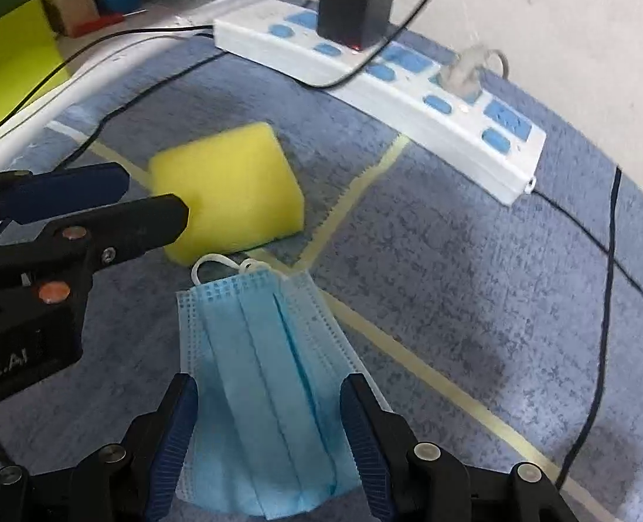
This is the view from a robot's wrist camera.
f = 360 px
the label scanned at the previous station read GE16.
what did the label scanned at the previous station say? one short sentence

the label read GE16.

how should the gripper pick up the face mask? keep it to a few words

pinch it gently, don't tug the loops

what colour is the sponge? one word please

yellow

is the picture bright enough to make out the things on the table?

yes, it's evenly lit and the objects are easy to see.

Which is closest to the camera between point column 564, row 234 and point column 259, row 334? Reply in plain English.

Point column 259, row 334 is closest.

